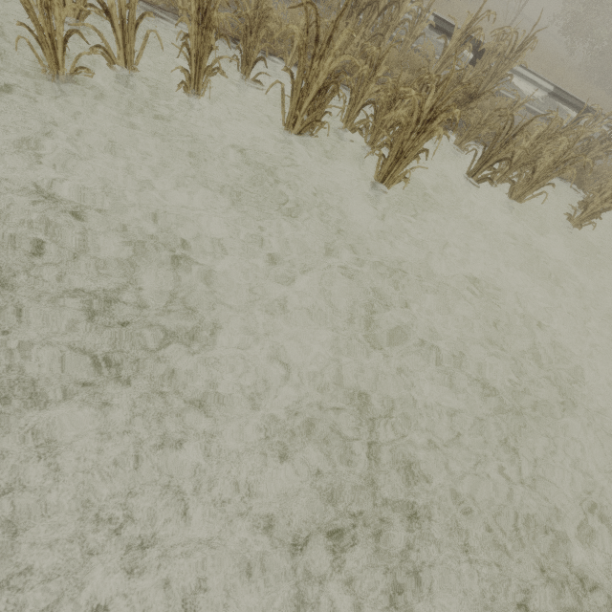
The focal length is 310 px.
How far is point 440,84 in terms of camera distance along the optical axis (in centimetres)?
470

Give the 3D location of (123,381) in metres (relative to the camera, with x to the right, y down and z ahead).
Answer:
(-1.48, 0.61, 2.49)

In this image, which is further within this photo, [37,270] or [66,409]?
[37,270]

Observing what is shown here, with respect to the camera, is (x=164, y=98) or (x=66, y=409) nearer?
(x=66, y=409)

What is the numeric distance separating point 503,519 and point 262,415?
271 cm

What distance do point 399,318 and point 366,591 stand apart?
2.74 metres

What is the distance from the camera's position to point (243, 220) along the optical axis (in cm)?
389

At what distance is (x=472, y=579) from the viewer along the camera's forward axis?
2709 mm

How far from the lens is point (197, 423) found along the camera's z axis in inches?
99.7

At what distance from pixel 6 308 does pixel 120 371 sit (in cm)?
100

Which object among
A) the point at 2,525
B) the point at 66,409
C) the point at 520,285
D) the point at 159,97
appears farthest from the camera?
the point at 520,285

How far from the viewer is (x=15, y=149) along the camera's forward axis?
10.4ft

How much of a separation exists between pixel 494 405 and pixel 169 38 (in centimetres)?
750

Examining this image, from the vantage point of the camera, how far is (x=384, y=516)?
2707 millimetres

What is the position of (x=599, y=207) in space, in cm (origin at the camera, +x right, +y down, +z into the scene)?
(655, -221, 684)

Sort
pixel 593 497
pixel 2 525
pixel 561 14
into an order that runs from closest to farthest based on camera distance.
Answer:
pixel 2 525 < pixel 593 497 < pixel 561 14

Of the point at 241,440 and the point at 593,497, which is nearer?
the point at 241,440

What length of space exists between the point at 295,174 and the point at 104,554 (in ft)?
15.6

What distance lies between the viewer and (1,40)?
151 inches

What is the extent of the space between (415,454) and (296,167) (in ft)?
14.2

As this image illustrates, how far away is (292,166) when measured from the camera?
487 centimetres

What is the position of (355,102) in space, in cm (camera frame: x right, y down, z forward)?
(80, -330, 497)

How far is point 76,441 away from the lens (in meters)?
2.18
